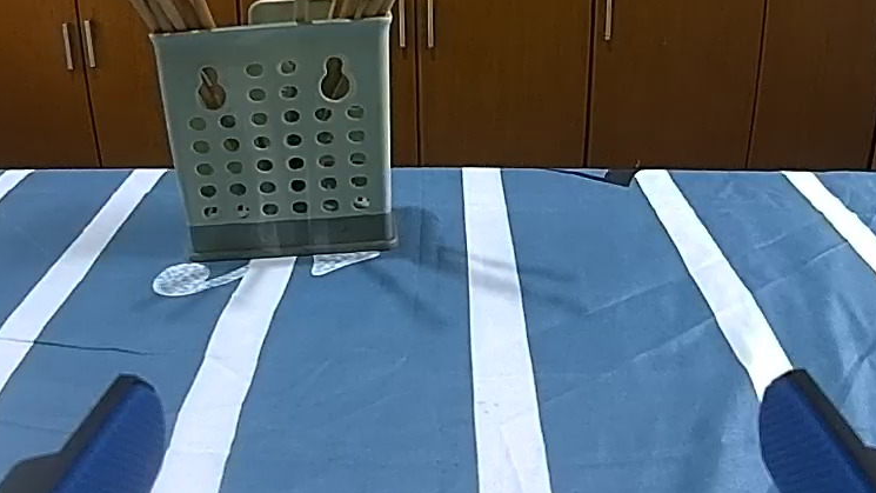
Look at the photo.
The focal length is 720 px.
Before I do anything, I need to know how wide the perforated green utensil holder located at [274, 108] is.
I'd say 5.0 in.

